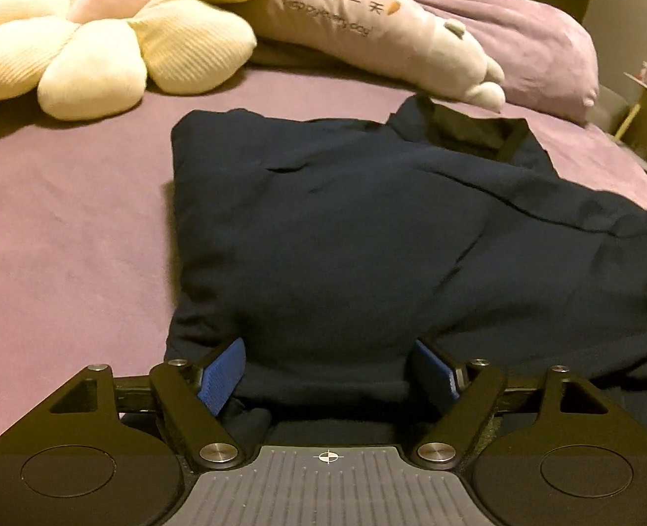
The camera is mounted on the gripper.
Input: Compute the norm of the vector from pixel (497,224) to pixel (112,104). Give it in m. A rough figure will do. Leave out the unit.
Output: 0.40
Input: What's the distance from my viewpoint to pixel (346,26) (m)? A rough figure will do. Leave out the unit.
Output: 0.46
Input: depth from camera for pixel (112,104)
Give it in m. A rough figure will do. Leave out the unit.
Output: 0.34
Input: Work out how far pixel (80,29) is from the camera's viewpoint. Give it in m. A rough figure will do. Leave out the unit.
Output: 0.34
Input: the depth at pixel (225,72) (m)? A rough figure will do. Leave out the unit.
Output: 0.42
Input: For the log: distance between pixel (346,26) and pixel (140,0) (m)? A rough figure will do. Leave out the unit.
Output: 0.31
